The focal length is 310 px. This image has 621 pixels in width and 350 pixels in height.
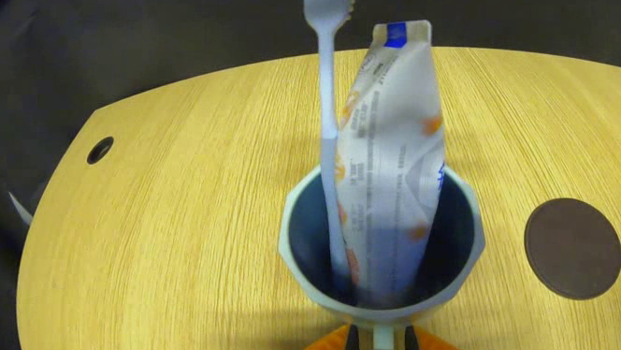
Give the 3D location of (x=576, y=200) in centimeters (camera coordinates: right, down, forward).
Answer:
(25.8, 2.3, 20.7)

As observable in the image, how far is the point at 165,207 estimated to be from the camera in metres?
0.328

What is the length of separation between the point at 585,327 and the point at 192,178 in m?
0.445

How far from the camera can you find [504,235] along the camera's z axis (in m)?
0.214

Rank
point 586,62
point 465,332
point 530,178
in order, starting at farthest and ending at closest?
point 586,62, point 530,178, point 465,332

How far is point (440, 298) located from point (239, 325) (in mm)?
187

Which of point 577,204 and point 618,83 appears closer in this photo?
point 577,204

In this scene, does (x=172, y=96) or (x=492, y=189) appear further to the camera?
(x=172, y=96)

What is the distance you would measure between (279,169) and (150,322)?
9.14 inches

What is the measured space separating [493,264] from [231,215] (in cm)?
25.1

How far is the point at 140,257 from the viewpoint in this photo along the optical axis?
29.2 cm

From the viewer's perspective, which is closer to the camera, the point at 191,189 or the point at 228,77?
the point at 191,189

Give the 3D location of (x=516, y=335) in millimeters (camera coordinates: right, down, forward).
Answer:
(151, 140, 156)

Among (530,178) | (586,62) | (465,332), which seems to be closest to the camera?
(465,332)

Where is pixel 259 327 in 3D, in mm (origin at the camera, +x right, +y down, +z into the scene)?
(-49, 139, 217)

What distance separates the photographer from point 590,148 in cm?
24.0

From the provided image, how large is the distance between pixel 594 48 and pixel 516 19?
16.8cm

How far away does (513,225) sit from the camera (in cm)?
21.6

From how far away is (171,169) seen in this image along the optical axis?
367 millimetres

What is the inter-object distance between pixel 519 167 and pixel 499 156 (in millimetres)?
25

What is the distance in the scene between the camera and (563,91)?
308mm

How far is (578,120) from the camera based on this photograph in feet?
0.887

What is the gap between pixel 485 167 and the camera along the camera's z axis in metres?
0.261
